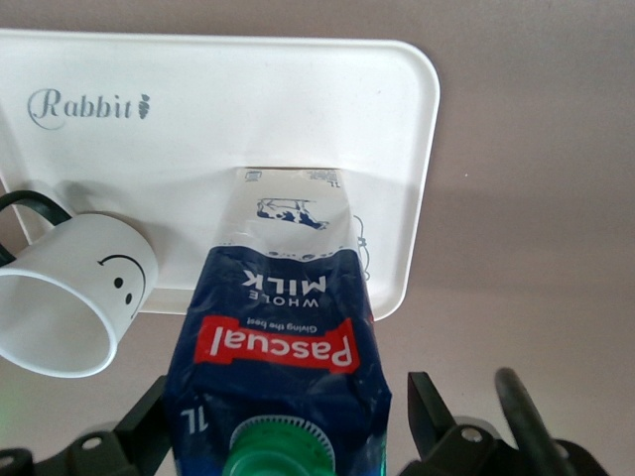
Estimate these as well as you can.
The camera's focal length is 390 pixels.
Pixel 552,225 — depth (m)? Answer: Approximately 0.295 metres.
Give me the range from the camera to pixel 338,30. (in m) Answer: Approximately 0.233 metres.
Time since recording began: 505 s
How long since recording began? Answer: 505 seconds
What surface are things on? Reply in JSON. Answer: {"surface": "plain greyish-brown tabletop"}
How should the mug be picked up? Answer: Grip it by its handle or around its body, gently enough not to knock or chip it.
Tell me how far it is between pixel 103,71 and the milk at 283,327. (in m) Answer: Approximately 0.219 metres.
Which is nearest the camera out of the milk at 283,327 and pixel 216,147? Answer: The milk at 283,327.
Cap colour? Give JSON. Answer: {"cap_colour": "green"}
